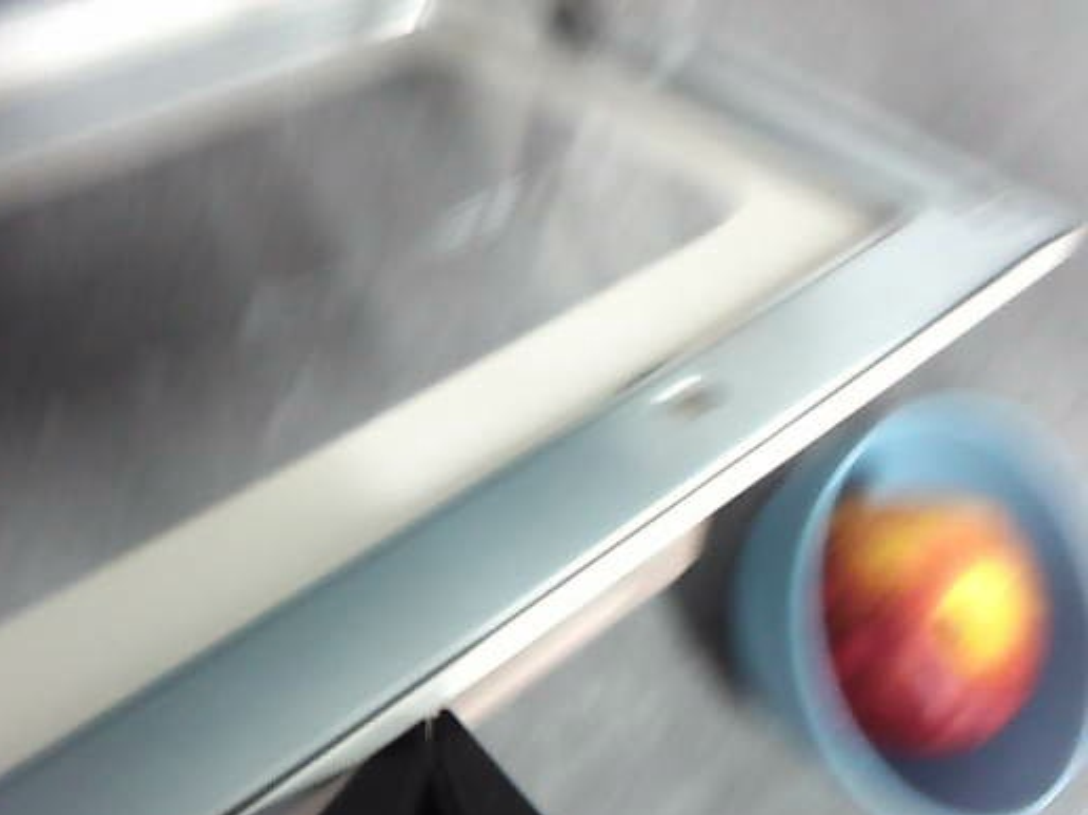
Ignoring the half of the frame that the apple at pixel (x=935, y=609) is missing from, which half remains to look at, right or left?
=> Right.
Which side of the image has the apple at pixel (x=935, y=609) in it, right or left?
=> Right.
